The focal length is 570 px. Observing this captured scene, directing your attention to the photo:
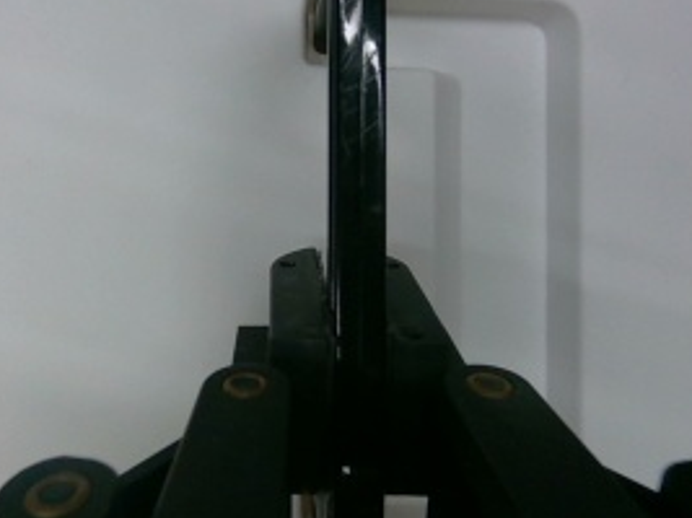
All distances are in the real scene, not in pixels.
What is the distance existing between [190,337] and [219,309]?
0.039 ft

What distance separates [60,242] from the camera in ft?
0.51

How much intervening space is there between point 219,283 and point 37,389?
2.42 inches

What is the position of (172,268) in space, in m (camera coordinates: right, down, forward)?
(-0.051, 0.003, 0.160)

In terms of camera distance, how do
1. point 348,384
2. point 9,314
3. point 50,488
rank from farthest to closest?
point 9,314 > point 348,384 > point 50,488

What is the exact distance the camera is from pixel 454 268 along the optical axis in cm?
17.1

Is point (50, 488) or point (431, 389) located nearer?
point (50, 488)

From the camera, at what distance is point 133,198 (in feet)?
0.52

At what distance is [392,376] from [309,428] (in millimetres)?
14

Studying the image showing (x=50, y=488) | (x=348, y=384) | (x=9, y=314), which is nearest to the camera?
(x=50, y=488)

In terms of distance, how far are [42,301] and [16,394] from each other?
28 mm

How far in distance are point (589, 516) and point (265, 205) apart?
12.3cm

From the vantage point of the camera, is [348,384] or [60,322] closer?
[348,384]

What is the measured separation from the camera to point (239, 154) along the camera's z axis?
0.16 metres

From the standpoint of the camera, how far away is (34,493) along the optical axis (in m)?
0.06

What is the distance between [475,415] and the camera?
7.1cm

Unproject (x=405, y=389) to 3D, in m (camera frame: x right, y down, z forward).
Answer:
(0.008, 0.018, 0.079)

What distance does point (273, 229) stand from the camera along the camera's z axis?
16.3 cm

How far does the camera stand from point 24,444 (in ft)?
0.51

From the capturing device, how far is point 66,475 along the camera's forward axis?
6.0cm

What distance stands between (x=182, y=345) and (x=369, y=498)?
0.319ft

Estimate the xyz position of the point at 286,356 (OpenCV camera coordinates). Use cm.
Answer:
(-0.9, 1.4, 8.1)

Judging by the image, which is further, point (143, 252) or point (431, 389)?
point (143, 252)
